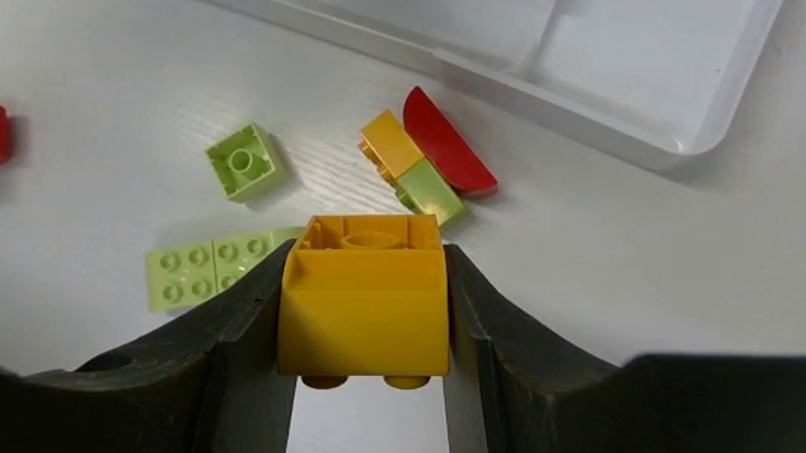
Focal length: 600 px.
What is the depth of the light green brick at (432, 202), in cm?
29.1
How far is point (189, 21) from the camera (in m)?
0.36
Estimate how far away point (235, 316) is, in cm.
9.5
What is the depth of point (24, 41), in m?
0.38
